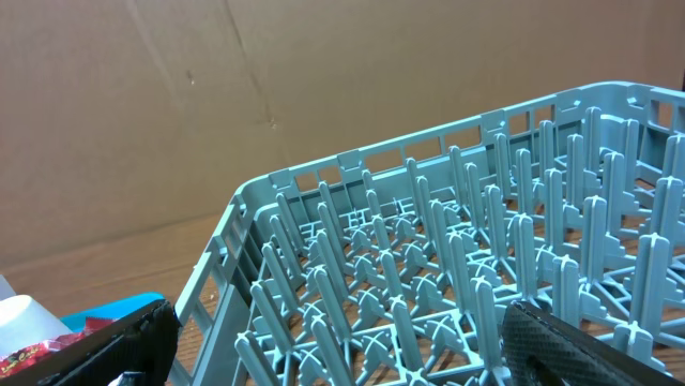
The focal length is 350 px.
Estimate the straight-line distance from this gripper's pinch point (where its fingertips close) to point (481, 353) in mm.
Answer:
195

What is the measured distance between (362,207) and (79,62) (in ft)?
1.632

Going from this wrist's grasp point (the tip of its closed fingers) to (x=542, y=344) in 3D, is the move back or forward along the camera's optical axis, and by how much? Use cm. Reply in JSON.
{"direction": "back", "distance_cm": 1.7}

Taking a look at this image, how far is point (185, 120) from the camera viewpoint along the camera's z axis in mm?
581

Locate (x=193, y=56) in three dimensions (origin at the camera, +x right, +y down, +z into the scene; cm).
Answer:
(-22.7, -21.0, 53.6)

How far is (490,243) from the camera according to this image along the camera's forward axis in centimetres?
34.8

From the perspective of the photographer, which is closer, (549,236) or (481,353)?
(481,353)

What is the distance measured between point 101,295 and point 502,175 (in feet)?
1.957

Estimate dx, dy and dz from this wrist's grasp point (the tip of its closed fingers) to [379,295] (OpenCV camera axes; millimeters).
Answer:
(38, 64, 238)

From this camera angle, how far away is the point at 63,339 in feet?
1.217

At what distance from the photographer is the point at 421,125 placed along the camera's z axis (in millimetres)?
582

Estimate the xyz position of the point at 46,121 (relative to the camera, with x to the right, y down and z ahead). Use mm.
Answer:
(-497, -118, 583)

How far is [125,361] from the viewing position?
0.074 meters

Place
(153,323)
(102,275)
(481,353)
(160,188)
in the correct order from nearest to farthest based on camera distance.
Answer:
(153,323), (481,353), (102,275), (160,188)

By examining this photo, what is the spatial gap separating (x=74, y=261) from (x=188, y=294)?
546 mm

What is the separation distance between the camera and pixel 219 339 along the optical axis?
290 mm

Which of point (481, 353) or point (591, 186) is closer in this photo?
point (481, 353)

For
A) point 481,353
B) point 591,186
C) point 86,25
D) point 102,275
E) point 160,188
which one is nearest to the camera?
point 481,353

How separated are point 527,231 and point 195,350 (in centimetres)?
33.7

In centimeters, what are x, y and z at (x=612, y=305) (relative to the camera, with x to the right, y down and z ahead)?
(21.4, 8.9, 27.0)

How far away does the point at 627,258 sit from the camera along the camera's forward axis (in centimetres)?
30.3

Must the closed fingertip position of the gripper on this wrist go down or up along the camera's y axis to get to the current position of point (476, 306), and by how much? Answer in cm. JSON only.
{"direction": "down", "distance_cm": 3.9}

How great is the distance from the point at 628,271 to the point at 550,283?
0.060 meters

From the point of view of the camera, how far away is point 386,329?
29.5 cm

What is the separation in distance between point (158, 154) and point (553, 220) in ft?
1.968

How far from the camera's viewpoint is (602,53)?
52.6cm
